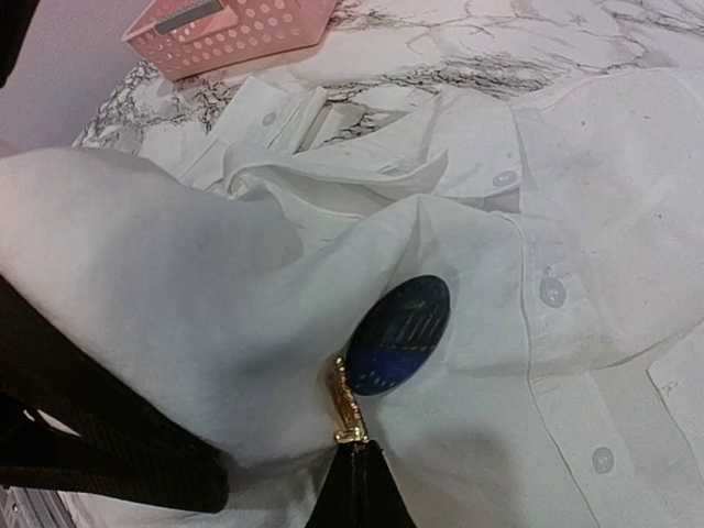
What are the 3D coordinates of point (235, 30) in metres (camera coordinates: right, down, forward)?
(-0.106, -0.208, 0.281)

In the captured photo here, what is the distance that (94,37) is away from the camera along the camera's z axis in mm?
389

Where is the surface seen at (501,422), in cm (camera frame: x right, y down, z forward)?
(6.3, 6.8, 14.2)

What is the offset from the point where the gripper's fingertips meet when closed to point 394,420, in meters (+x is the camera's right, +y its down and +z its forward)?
(0.017, 0.017, 0.062)

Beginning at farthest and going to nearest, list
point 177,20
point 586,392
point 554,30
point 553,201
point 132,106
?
point 132,106, point 177,20, point 554,30, point 553,201, point 586,392

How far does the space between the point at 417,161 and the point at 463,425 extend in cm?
14.0

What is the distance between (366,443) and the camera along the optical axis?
0.087 meters

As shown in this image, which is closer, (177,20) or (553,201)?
(553,201)

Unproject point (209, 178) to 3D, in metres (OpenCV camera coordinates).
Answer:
(-0.107, -0.062, 0.260)

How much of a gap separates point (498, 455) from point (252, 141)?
9.73 inches

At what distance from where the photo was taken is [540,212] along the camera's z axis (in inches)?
6.80

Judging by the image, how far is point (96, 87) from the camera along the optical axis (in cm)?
42.8

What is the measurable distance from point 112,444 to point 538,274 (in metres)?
0.168

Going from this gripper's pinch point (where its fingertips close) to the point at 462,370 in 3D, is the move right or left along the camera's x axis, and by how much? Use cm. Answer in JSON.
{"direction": "right", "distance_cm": 4.6}

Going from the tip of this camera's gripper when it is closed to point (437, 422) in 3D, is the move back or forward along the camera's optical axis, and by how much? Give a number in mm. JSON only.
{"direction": "forward", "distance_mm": 57}

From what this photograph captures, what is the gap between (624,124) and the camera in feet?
0.593

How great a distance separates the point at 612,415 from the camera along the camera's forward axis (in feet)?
0.418

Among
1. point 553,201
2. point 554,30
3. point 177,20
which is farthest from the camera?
point 177,20

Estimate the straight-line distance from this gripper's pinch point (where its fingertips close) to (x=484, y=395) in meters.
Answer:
0.078

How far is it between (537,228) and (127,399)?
7.01 inches

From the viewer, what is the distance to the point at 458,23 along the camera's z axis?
0.259m

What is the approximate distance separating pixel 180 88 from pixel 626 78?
0.415 m

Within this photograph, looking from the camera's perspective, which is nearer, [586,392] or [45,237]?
[45,237]

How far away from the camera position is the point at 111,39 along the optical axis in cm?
41.3

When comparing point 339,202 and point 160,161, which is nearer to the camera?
point 339,202

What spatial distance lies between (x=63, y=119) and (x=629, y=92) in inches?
25.72

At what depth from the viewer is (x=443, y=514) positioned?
0.446 feet
